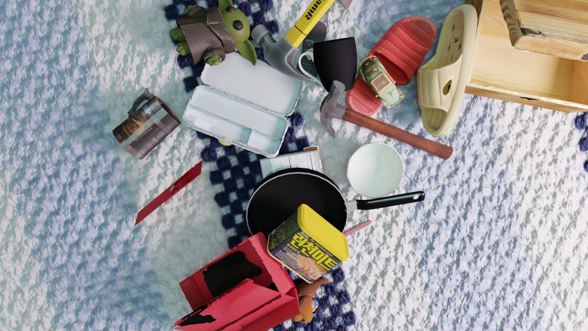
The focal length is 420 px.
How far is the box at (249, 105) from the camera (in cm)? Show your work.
Endpoints: (195, 88), (289, 123)
Physical size ≈ 20.6 cm
Size in pixels = √((289 − 195)² + (123 − 88)²) = 100 px
Depth = focal length × physical size / size in pixels = 420 × 20.6 / 100 = 86.5 cm
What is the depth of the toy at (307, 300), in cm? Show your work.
Endpoints: (320, 278), (301, 322)
Physical size ≈ 10.5 cm
Size in pixels = √((320 − 301)² + (322 − 278)²) = 48 px
Depth = focal length × physical size / size in pixels = 420 × 10.5 / 48 = 91.9 cm
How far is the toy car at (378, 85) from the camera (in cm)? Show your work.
Endpoints: (363, 59), (396, 104)
Physical size ≈ 11.0 cm
Size in pixels = √((396 − 363)² + (104 − 59)²) = 56 px
Depth = focal length × physical size / size in pixels = 420 × 11.0 / 56 = 82.5 cm
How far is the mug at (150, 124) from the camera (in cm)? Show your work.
Endpoints: (165, 103), (122, 146)
Physical size ≈ 12.3 cm
Size in pixels = √((165 − 122)² + (146 − 103)²) = 61 px
Depth = focal length × physical size / size in pixels = 420 × 12.3 / 61 = 84.7 cm
